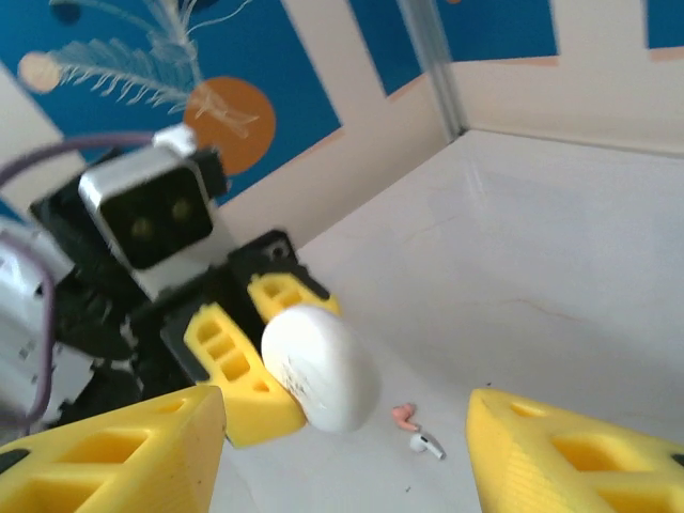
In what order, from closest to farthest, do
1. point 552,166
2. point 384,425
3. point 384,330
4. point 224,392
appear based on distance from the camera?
point 224,392, point 384,425, point 384,330, point 552,166

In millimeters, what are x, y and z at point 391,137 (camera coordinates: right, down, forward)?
(107, -247, 869)

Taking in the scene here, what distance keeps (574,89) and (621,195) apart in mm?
204

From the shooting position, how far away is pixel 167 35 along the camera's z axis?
0.64 meters

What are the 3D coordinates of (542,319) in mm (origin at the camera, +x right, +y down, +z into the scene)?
(211, 65, 436)

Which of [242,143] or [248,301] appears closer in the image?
[248,301]

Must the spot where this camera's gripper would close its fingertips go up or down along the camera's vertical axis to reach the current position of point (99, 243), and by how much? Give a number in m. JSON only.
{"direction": "up", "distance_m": 0.041}

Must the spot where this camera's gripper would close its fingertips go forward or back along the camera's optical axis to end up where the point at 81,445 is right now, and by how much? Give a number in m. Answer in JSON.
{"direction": "back", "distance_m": 0.027}

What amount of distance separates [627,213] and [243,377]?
52.0 cm

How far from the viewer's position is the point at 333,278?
2.162 feet

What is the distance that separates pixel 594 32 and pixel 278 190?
0.55 meters

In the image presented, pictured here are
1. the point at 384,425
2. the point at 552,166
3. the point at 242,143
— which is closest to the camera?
the point at 384,425

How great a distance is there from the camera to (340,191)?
861 mm

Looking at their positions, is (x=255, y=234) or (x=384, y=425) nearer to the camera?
(x=384, y=425)

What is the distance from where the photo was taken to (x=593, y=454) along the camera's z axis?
0.230 ft

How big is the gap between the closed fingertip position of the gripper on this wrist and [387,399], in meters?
0.37

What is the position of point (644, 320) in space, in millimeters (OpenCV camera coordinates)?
(284, 59, 386)

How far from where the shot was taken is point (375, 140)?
0.85 metres

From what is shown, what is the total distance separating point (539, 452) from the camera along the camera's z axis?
64mm

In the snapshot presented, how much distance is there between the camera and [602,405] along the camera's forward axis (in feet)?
1.14

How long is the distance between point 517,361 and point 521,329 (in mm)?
41

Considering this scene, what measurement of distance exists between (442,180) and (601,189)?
10.22 inches

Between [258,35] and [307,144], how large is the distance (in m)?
0.20

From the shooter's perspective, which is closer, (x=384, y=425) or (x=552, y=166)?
(x=384, y=425)

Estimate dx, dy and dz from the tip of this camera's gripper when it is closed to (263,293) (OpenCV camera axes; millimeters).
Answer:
(-35, -17, 93)

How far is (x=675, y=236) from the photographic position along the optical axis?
1.450 feet

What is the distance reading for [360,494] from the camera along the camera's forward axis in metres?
0.38
